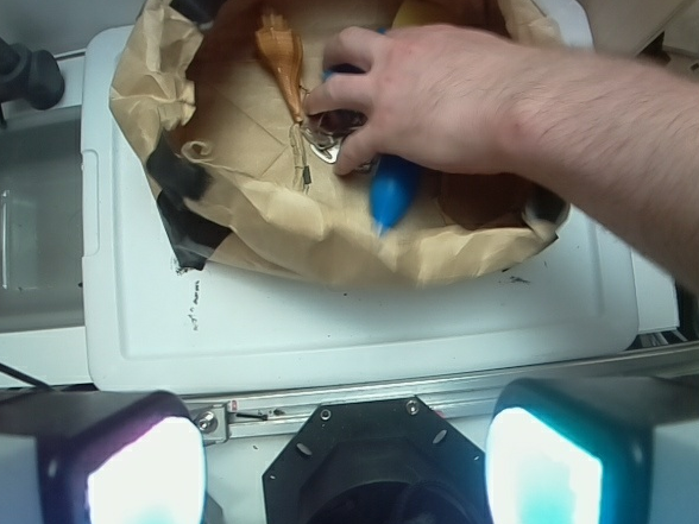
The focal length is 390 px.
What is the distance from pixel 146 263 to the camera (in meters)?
0.241

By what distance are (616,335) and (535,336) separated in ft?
0.185

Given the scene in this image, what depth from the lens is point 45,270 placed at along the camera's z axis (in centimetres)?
25.2

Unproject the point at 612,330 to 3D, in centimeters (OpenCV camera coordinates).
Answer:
(17.2, 4.4, 25.1)

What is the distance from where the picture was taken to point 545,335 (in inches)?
9.77

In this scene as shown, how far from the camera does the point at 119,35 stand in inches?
10.07

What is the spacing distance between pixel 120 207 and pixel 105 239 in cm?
2.3

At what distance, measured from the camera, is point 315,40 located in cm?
25.9

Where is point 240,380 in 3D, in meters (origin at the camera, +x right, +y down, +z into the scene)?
(-0.067, 0.073, 0.235)

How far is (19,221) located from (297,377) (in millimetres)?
227

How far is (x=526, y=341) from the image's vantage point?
24.7 centimetres

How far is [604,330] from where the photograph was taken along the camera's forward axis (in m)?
0.251

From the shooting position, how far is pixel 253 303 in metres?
0.242

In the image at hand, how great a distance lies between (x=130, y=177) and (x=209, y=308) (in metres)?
0.102

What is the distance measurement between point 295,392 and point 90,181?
19.4 cm

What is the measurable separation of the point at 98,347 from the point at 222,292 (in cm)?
8.8

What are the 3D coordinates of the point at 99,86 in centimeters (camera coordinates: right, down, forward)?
(-17.1, -12.1, 25.3)

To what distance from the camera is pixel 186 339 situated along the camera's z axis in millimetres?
237
